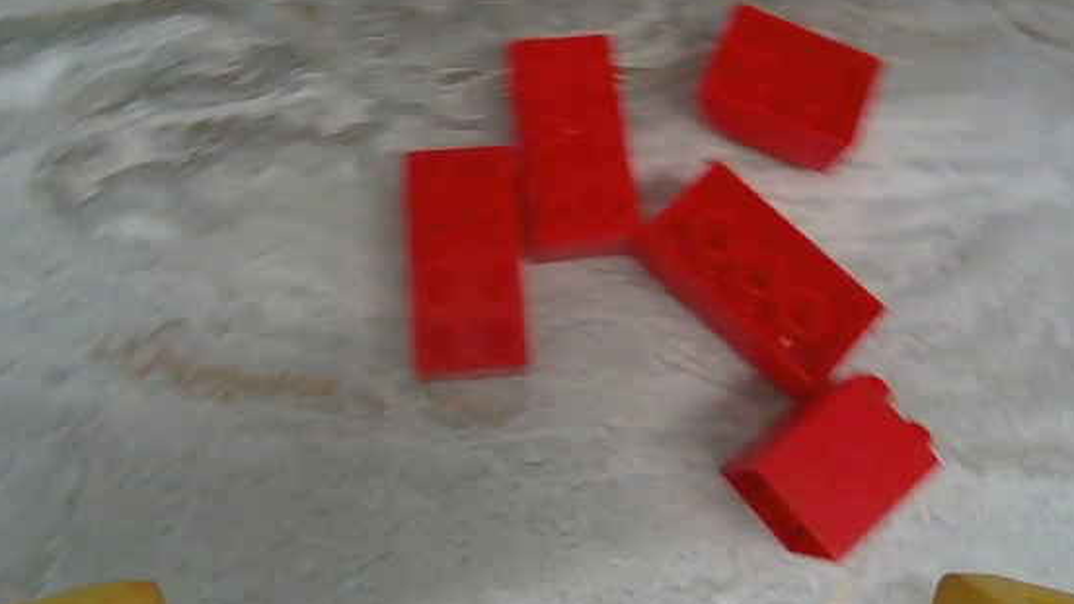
Determine whether the small red lego at (786,90) is narrower than 0.87 inches. No
